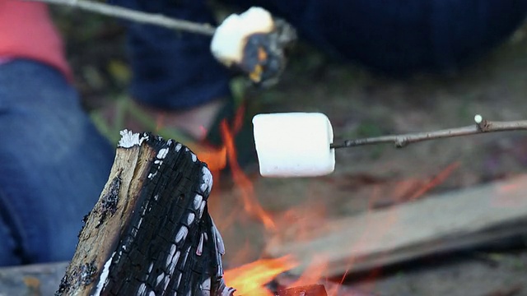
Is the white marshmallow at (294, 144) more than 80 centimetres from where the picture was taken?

no

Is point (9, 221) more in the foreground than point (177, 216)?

no

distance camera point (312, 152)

48.2 centimetres

